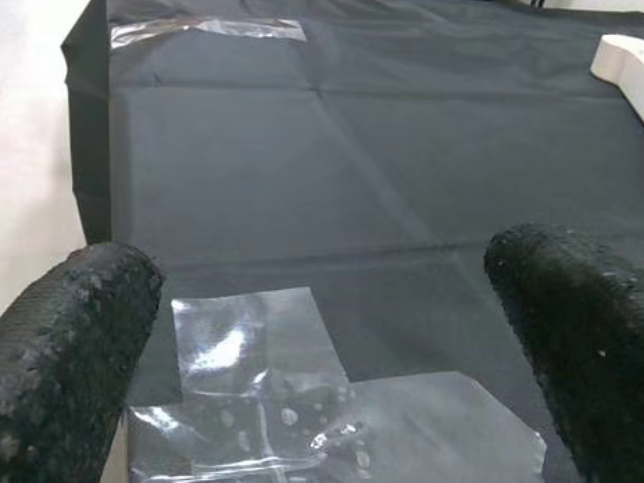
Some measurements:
Question: What's the camera depth reading for the surface at (399, 268)? Answer in meters. Roughly is fine. Digits only.
Answer: 0.25

Question: Determine whether the surface at (154, 53) is positioned at a distance of less than 0.3 meters from the camera.
Answer: No

Question: So which is further, the surface at (475, 124) or the surface at (231, 189)?
Answer: surface at (475, 124)

Question: Between the surface at (154, 45) and the surface at (154, 53), what's the distance? Answer in meters. Roughly is fine. Digits only.
Answer: 0.02

Question: Camera-to-surface at (154, 45) range? Answer in meters. Roughly is fine. Digits only.
Answer: 0.45

